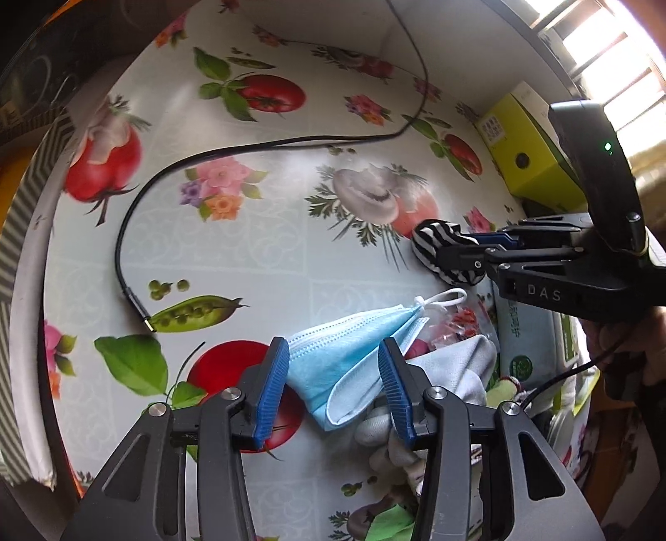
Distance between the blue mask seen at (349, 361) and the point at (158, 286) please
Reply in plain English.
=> The distance is about 11.5 cm.
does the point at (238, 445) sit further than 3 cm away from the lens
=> Yes.
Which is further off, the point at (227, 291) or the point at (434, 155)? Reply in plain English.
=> That's the point at (434, 155).
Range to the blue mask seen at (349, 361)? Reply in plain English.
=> It's 12.5 cm away.
